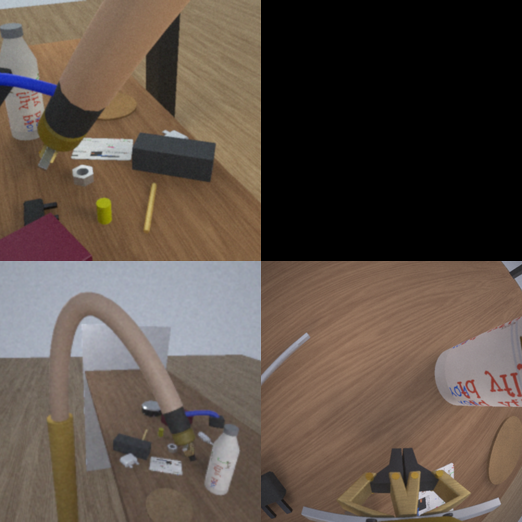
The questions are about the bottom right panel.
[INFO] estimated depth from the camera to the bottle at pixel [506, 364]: 6.2 cm
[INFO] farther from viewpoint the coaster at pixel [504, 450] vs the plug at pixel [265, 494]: the coaster
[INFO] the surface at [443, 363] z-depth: 11.8 cm
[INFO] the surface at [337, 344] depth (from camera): 10.5 cm
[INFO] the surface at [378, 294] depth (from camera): 11.7 cm
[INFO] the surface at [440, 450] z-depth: 12.7 cm
